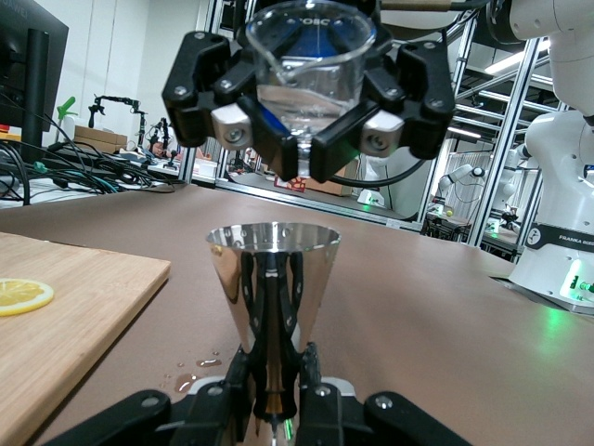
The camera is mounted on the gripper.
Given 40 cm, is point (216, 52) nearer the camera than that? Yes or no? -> yes
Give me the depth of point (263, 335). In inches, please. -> 4.4 in
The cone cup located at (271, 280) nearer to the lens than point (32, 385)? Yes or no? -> yes
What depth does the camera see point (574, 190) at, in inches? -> 28.1 in
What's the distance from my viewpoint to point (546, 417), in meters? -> 0.290 m
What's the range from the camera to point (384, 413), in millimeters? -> 104 mm
